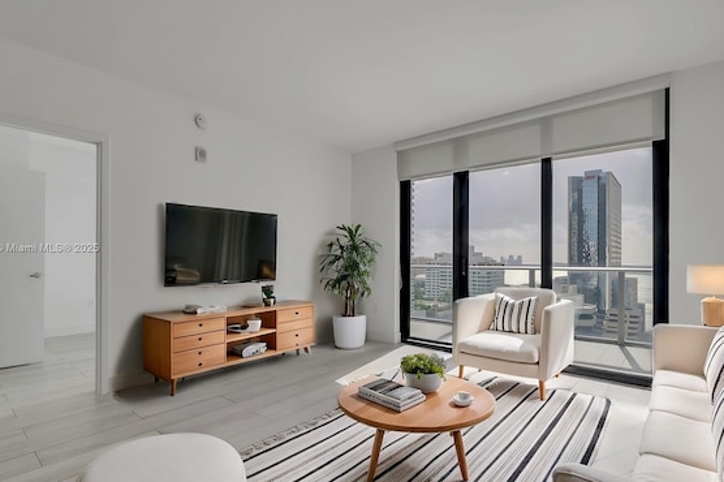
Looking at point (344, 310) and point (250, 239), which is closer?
point (250, 239)

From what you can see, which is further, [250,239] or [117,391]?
[250,239]

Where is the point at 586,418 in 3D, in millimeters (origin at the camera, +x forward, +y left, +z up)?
(2671, -1519, -1207)

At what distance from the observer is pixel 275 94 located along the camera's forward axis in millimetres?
3565

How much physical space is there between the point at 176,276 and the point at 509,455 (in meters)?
2.97

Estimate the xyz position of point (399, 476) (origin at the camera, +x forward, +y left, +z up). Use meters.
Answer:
(1.96, -0.19, -1.19)

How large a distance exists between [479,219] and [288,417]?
3.01 metres

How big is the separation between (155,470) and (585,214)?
403 centimetres

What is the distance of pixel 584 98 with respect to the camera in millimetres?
3541

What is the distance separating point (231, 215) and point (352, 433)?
2461 millimetres

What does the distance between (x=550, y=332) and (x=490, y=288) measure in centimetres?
158

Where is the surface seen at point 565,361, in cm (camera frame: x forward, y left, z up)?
(337, -173, -103)

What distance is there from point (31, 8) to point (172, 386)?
2.72 metres

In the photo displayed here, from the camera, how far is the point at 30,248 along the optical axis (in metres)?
3.95

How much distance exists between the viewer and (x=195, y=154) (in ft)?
12.2

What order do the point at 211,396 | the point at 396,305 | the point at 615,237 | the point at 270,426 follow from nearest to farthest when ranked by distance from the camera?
the point at 270,426 < the point at 211,396 < the point at 615,237 < the point at 396,305

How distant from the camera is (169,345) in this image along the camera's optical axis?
3.03 meters

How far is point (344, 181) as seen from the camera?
17.6 feet

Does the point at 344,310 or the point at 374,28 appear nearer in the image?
the point at 374,28

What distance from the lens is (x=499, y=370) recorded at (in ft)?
10.2

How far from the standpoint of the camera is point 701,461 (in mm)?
1381

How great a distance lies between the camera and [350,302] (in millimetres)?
4866

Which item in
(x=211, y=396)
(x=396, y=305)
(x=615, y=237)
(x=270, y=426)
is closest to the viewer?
(x=270, y=426)
